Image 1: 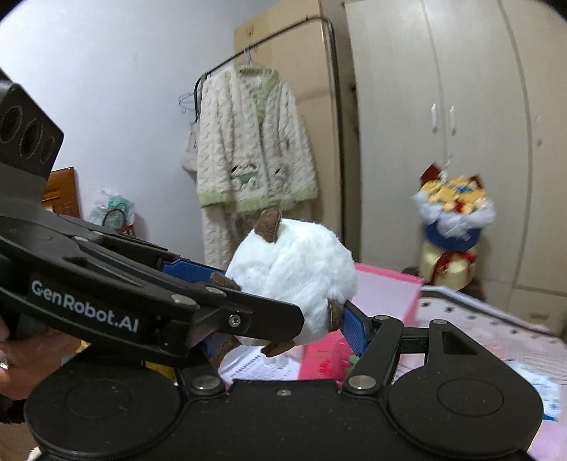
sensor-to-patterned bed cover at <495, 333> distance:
354 mm.
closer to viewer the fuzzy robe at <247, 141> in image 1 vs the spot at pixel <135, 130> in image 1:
The fuzzy robe at <247, 141> in image 1.
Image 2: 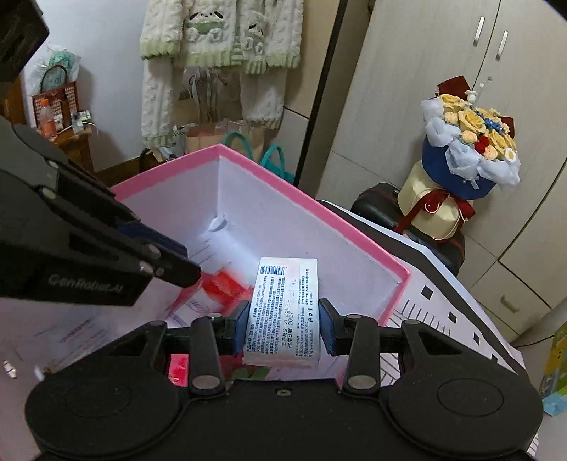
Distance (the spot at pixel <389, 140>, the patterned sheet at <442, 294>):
592 mm.
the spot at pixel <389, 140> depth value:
737 mm.
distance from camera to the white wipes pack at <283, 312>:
136 mm.
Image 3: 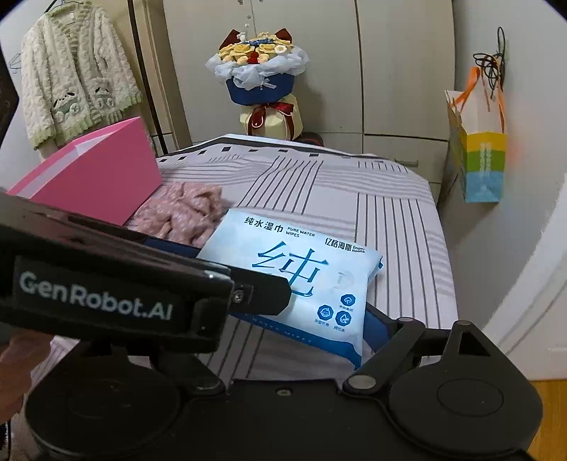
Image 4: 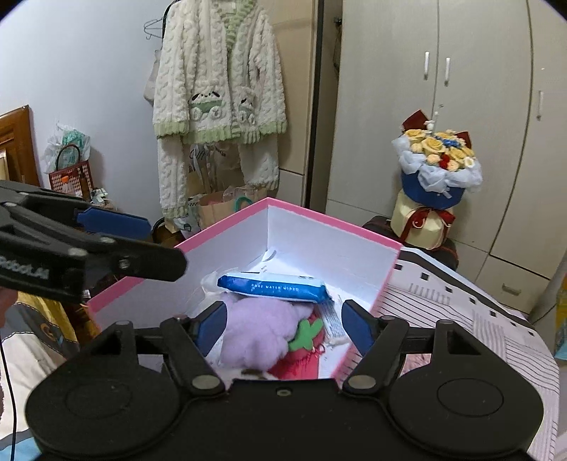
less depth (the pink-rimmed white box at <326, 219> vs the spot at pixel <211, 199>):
The pink-rimmed white box at <326, 219>.
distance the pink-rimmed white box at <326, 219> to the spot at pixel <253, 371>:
215 mm.
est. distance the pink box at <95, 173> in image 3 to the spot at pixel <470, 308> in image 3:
897 mm.
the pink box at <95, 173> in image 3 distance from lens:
242 mm.
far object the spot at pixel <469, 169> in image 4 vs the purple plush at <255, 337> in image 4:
The spot at pixel <469, 169> in image 4.
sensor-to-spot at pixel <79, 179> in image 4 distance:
862 mm.
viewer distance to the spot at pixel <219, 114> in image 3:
933 mm.
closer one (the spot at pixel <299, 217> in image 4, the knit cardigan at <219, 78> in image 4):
The spot at pixel <299, 217> in image 4.
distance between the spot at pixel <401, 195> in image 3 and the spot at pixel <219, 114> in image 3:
888 mm.
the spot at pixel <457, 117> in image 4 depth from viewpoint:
658 mm.
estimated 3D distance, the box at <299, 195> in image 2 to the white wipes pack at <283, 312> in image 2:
101 mm.
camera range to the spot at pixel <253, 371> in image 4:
202 mm.
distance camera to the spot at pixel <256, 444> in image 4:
39 mm.
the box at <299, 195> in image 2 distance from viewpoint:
204 mm.
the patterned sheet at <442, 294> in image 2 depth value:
319 mm.
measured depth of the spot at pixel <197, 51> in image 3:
760 mm.
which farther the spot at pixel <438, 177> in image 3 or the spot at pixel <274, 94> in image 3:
The spot at pixel <438, 177> in image 3.
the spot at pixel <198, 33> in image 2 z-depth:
561 mm.
